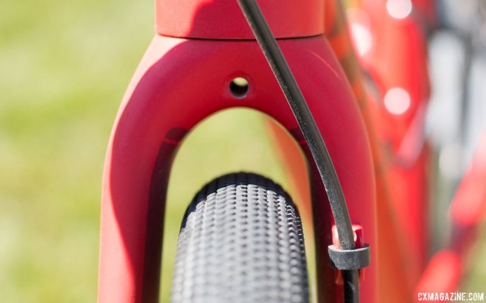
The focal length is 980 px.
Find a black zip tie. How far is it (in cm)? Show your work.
Location: (348, 258)
Edges: (329, 258), (369, 258)
Span in pixels = 369 - 329 = 40 px
True span: about 1.1 cm
Depth = focal length * true span / span in pixels = 980 * 1.1 / 40 = 26.9 cm
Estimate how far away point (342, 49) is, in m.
0.36
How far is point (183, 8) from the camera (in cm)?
30.0
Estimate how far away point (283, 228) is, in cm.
28.0
